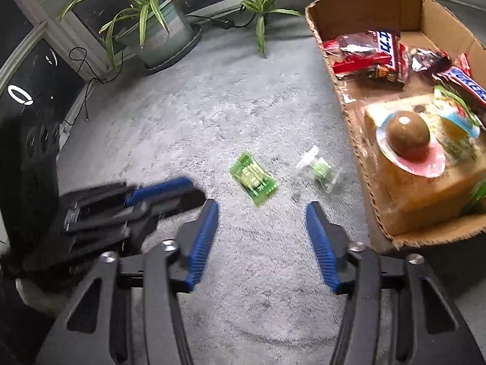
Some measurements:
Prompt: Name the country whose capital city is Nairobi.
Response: Kenya

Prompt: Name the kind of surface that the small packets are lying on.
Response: A mottled grey surface

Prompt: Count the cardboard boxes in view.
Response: There is one cardboard box.

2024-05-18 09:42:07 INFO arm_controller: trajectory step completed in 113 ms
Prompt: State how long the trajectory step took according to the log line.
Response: The trajectory step took 113 ms.

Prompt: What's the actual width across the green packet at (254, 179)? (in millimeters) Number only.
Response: 24

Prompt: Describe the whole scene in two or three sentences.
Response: Black gripper fingers with blue pads reach over a grey surface where a small green packet and a clear wrapper with something green in it are lying. To the right is an open cardboard box holding candy bars and other packaged items. Potted plants with long green leaves stand at the far edge, and another dark robotic gripper is on the left.

